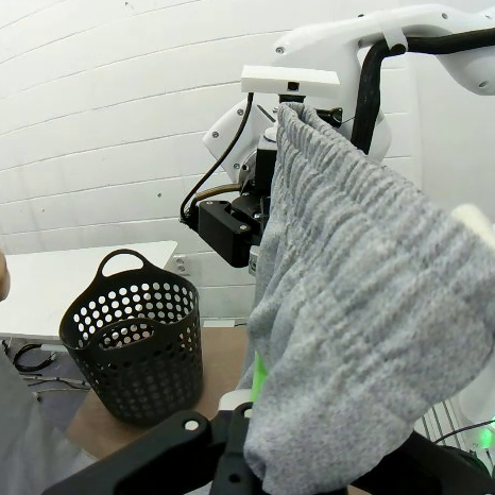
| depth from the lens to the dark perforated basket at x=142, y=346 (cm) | 52.8 |
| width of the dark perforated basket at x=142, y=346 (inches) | 10.6 |
